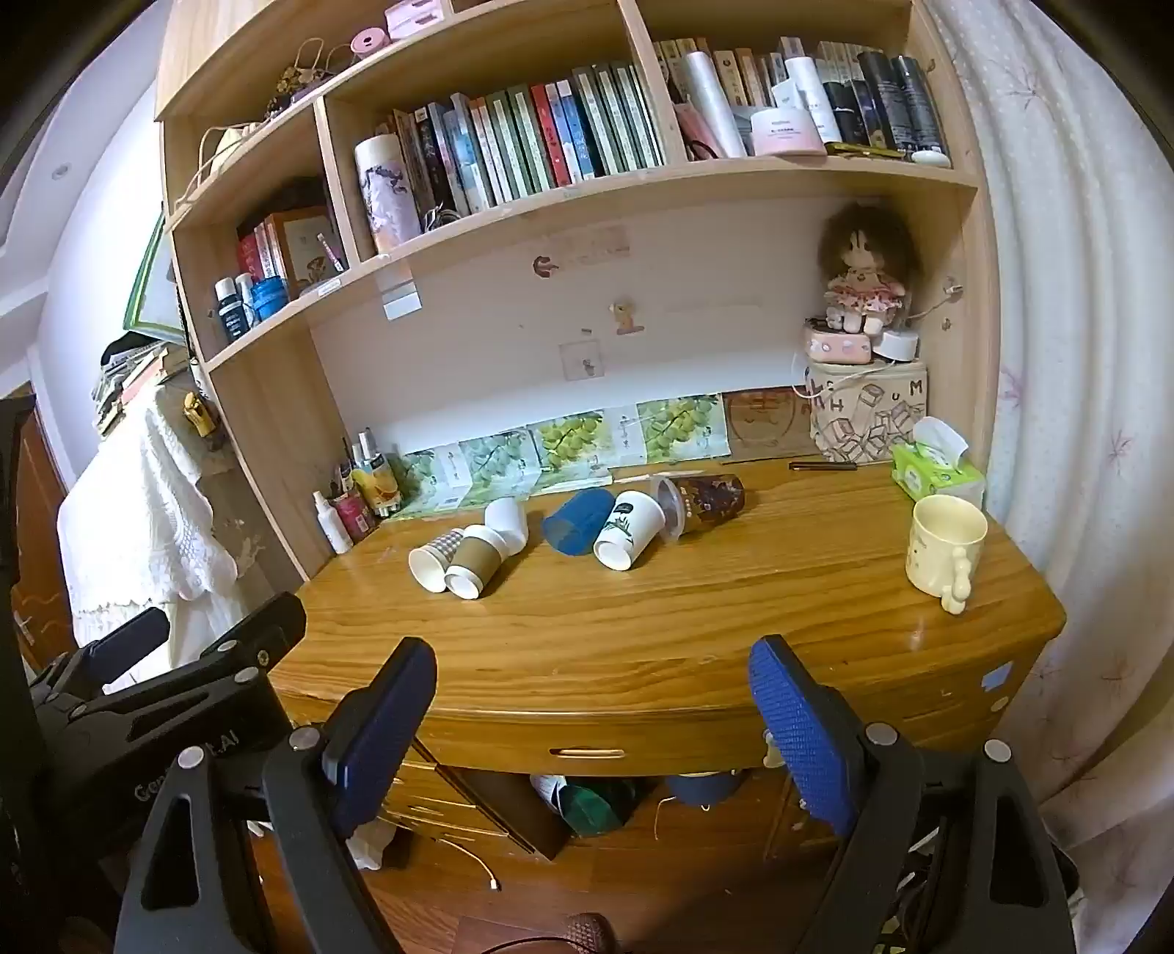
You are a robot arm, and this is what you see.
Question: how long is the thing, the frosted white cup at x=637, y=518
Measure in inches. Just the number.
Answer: 4

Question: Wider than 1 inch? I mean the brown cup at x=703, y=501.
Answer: Yes

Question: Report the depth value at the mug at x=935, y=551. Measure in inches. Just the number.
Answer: 14

